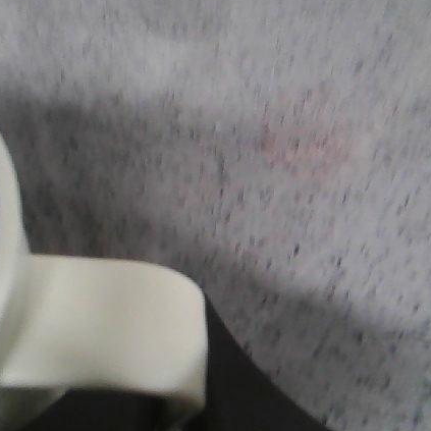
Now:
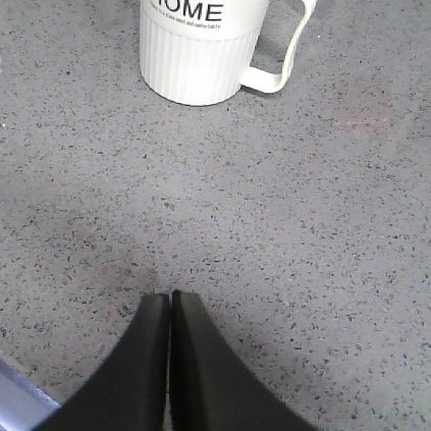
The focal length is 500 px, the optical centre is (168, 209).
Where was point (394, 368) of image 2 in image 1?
out of view
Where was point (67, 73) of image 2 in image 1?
out of view
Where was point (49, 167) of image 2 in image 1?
out of view
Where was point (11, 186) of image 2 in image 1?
out of view
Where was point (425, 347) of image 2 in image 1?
out of view
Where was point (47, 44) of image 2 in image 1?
out of view
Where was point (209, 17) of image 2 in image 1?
out of view
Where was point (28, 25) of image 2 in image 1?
out of view
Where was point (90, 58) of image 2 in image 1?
out of view
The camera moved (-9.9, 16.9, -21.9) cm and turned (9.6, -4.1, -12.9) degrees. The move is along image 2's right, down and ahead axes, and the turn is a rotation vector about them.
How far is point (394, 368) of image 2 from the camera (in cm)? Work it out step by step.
Same point in image 1: out of view, so can't triangulate
Depth ~ 24.3 cm
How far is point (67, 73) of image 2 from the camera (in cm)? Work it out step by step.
Same point in image 1: out of view, so can't triangulate
Depth ~ 35.0 cm
